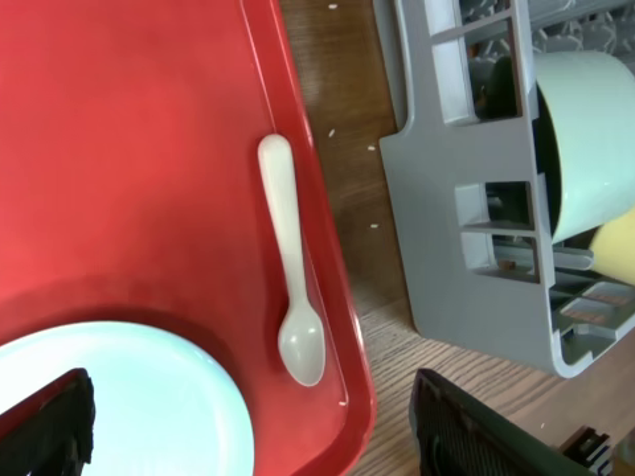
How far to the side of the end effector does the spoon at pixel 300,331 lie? 2.9 cm right.
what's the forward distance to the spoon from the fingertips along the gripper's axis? 14.9 cm.
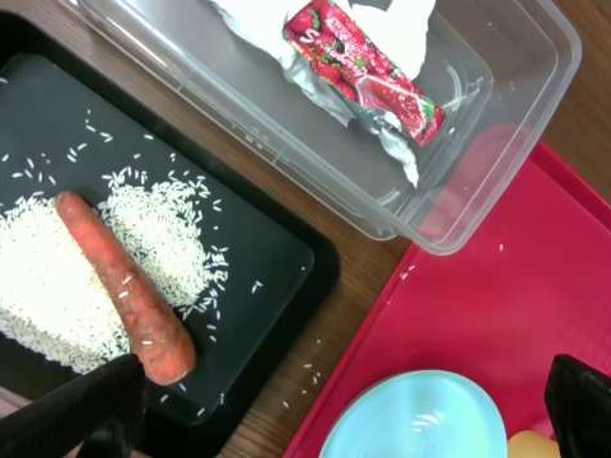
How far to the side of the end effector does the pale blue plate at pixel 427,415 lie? 7.0 cm right.
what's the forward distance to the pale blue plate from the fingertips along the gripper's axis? 18.9 cm.
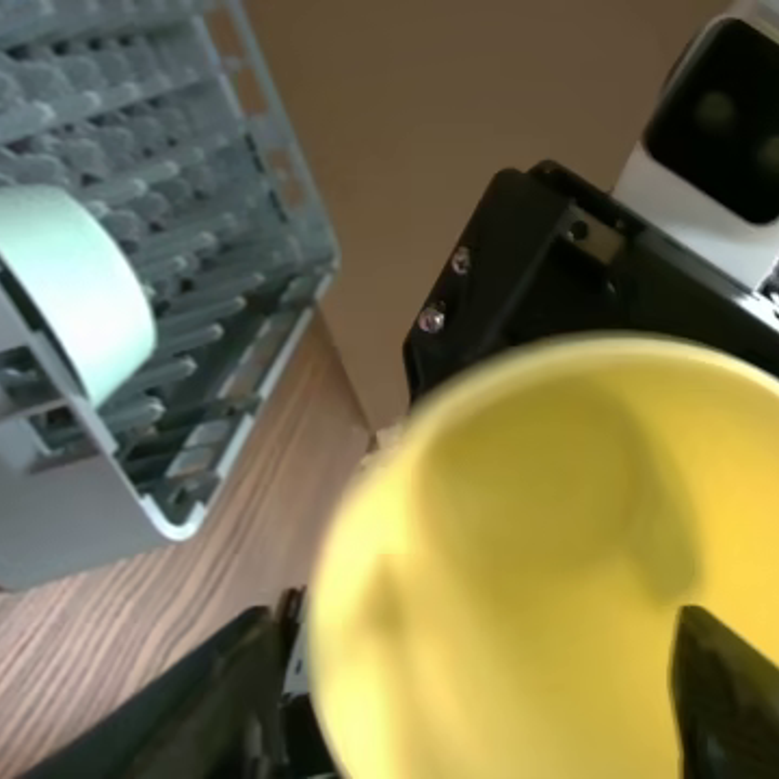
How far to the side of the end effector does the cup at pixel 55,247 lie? 18.4 cm left.
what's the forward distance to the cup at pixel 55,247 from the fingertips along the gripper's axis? 22.7 cm.
